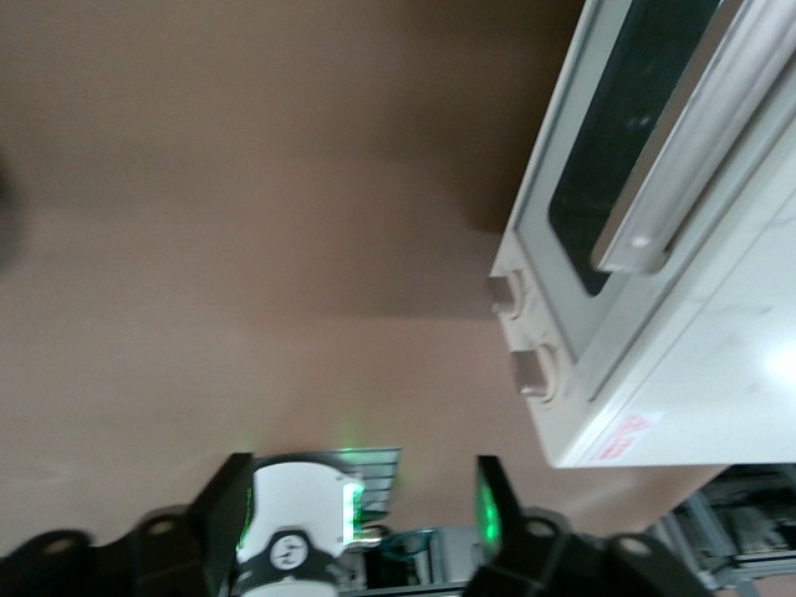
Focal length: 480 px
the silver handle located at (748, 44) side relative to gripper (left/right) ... Right
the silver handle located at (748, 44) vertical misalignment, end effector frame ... Up 5.1 inches
